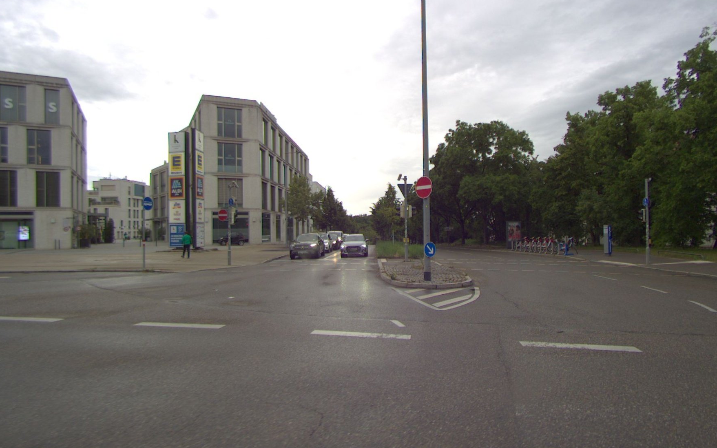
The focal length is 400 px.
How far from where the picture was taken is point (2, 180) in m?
42.6

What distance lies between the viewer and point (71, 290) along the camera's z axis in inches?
414

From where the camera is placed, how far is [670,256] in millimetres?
20383

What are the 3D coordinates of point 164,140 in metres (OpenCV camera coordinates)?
(-16.23, -6.68, 33.96)

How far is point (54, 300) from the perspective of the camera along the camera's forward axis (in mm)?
8819

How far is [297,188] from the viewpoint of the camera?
44.0 meters

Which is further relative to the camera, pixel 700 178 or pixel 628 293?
pixel 700 178

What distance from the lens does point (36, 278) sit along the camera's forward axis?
1357cm

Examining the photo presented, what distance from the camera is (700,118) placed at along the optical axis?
22.3 metres

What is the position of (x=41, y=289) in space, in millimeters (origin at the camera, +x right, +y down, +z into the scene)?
(-8429, 1678, 10879)

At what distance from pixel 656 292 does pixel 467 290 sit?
466 centimetres

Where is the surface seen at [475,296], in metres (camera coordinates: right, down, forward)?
(2.60, 1.55, 8.86)

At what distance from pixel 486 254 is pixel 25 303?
800 inches

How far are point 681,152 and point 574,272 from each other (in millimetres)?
15415

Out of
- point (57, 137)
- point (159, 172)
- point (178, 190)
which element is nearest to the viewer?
point (178, 190)

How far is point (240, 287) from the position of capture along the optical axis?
34.4 ft

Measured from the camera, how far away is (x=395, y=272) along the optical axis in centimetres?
1205

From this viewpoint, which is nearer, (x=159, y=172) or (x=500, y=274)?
(x=500, y=274)

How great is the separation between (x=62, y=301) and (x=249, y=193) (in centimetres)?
3986

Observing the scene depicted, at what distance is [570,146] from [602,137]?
241 cm

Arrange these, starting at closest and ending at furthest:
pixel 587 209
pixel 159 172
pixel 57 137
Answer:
pixel 587 209 < pixel 57 137 < pixel 159 172

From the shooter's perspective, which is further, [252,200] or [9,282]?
[252,200]

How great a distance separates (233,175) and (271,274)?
3630 centimetres
